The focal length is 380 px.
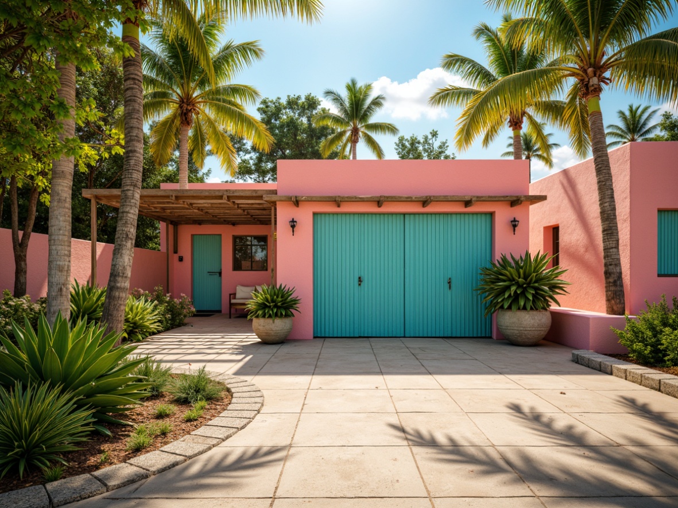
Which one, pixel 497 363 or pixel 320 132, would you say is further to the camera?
pixel 320 132

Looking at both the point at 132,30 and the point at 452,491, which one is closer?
the point at 452,491

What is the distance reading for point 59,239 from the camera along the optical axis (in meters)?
4.80

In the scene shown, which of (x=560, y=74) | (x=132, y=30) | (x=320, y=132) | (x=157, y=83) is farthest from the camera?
(x=320, y=132)

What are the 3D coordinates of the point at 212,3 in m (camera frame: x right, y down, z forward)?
(-2.10, -4.16, 6.38)

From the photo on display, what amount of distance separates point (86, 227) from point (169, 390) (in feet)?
53.7

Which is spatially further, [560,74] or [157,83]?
[157,83]

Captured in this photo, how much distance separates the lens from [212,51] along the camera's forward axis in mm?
12199

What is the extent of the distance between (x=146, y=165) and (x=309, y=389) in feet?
57.0

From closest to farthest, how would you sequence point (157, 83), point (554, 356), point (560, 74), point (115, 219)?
point (554, 356) → point (560, 74) → point (157, 83) → point (115, 219)

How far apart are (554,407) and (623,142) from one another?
93.0ft

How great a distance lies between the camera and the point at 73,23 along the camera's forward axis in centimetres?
431

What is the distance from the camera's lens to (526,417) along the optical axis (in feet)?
12.6

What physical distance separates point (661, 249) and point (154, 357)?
1021 cm

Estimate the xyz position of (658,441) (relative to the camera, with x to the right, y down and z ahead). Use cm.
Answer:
(276, 162, 332)

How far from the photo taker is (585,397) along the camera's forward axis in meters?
4.49

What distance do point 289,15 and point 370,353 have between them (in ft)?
19.6

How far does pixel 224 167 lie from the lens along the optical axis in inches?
540

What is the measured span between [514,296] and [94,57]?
25.3 ft

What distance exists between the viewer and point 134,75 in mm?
5600

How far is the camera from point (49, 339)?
340 centimetres

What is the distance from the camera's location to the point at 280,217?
8532 mm

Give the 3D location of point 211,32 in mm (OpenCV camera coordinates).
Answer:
(-3963, -6901, 11972)
